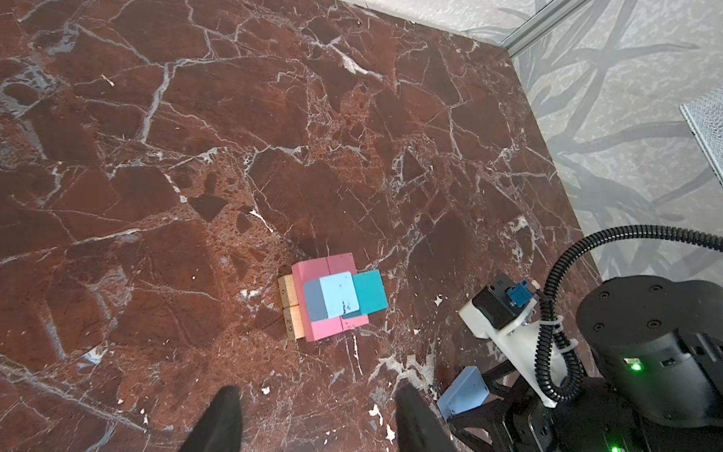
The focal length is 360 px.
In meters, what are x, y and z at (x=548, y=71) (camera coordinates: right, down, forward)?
(0.370, -0.293, 0.751)

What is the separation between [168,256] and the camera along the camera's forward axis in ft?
0.881

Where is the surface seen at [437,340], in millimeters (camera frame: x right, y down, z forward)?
(79, 114, 410)

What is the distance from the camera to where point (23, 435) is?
0.197m

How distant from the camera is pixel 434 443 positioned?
77mm

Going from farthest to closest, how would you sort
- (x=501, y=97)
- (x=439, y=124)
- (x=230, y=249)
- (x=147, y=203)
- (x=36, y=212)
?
1. (x=501, y=97)
2. (x=439, y=124)
3. (x=230, y=249)
4. (x=147, y=203)
5. (x=36, y=212)

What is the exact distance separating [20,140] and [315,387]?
286 millimetres

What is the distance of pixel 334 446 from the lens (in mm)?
308

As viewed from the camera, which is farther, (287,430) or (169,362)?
(287,430)

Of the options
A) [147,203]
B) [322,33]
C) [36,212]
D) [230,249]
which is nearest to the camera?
[36,212]

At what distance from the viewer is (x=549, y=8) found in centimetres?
71.2

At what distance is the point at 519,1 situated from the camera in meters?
0.680

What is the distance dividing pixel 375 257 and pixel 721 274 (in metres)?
0.572

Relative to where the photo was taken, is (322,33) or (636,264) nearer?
(322,33)

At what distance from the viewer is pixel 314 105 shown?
1.320ft

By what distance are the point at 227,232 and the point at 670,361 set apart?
0.300 m

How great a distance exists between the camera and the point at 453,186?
50.7 centimetres

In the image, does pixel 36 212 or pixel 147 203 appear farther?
pixel 147 203

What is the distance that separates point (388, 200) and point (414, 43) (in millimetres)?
275

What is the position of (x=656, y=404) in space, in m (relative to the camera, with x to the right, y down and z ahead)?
(0.166, 0.094, 0.231)

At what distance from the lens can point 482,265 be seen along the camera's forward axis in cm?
49.3

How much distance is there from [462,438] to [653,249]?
0.520m

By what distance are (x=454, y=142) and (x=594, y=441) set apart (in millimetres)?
364
